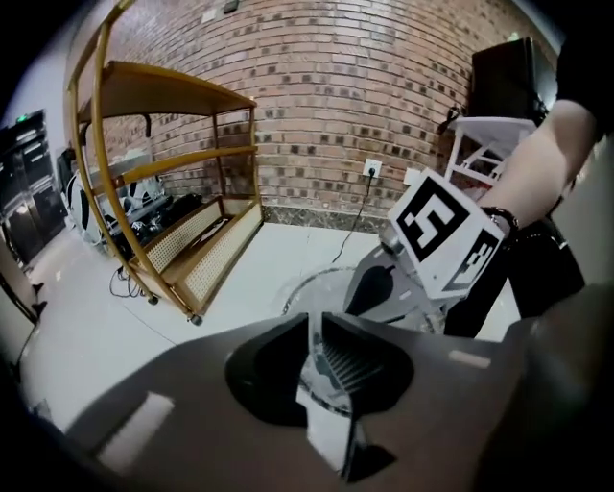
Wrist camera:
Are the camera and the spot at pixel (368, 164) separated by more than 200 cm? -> no
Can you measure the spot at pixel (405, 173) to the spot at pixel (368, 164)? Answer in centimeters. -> 22.2
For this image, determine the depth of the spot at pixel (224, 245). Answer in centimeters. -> 50.5
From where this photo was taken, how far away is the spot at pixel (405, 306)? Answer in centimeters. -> 12.2
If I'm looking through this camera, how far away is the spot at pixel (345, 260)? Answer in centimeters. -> 68.3
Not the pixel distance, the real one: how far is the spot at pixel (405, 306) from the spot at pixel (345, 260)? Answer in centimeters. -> 56.5
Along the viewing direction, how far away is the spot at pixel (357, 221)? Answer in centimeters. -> 86.7
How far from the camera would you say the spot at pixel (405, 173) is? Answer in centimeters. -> 67.6
